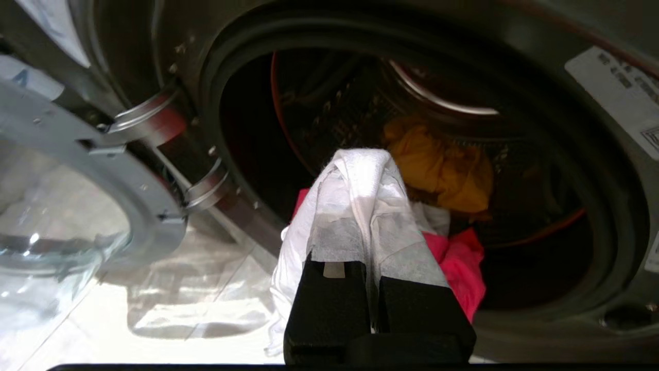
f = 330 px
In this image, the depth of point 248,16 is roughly 24 centimetres.
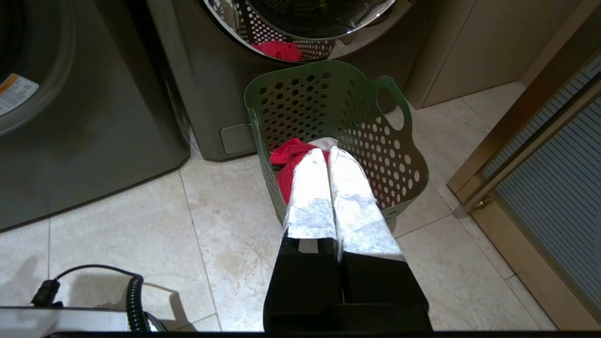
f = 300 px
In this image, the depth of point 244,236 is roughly 80 centimetres.
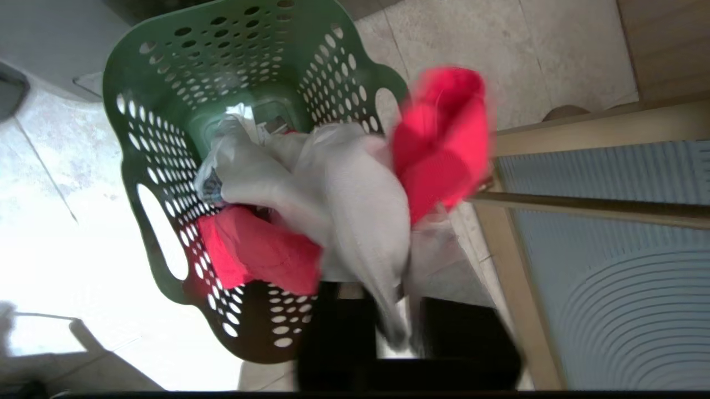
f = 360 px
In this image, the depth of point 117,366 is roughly 65 centimetres.
